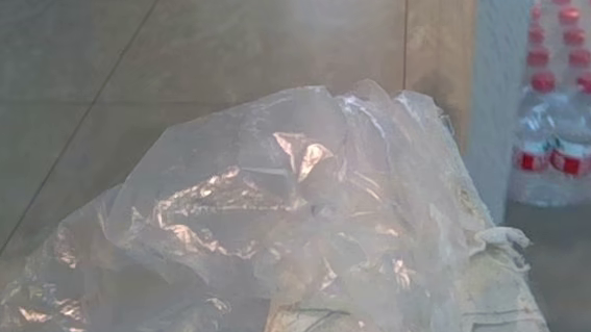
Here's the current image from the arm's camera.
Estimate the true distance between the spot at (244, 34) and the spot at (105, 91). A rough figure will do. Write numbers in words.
One foot

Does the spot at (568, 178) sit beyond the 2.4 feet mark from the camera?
Yes

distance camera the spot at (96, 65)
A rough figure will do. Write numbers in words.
Five feet

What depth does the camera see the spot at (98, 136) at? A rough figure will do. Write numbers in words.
Four feet

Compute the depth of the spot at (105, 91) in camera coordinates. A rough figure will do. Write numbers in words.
Five feet

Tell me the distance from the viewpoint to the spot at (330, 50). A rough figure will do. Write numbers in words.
Five feet

